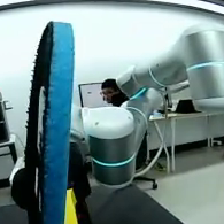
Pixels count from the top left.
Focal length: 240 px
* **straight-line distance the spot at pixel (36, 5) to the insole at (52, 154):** 3.53 m
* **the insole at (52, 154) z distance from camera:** 0.07 m
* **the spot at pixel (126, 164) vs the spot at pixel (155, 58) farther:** The spot at pixel (155, 58)
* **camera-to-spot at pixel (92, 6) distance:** 3.36 m
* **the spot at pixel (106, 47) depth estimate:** 3.43 m
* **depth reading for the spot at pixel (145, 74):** 0.72 m
